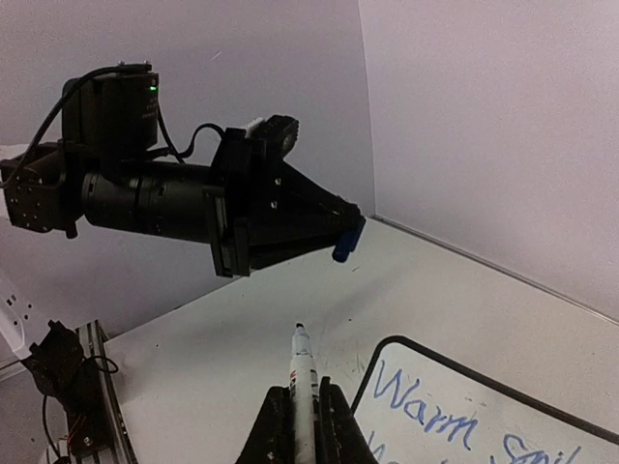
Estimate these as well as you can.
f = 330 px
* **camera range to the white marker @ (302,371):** 4.1 inches
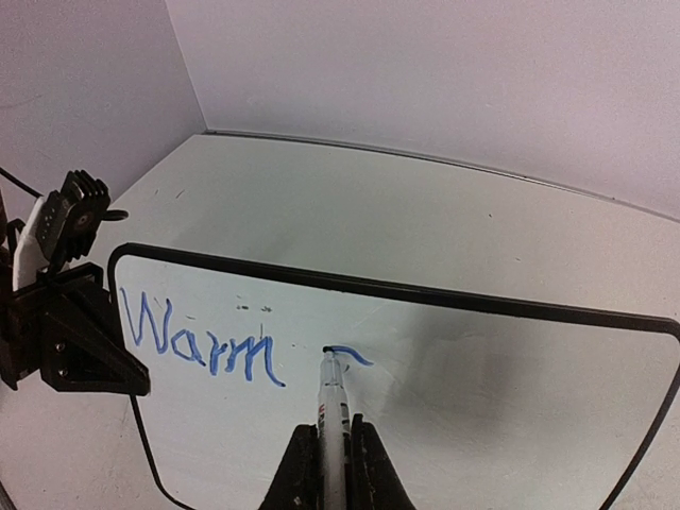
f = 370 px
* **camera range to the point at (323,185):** 21.2 inches
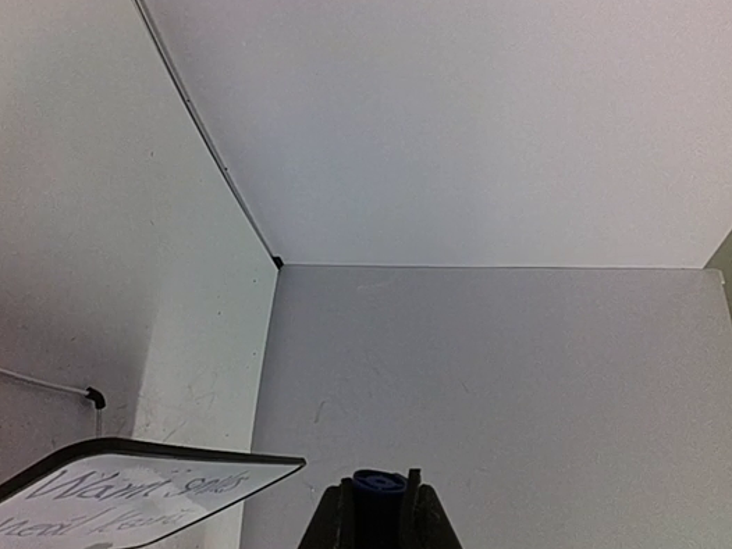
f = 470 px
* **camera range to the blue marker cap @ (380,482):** 3.6 inches
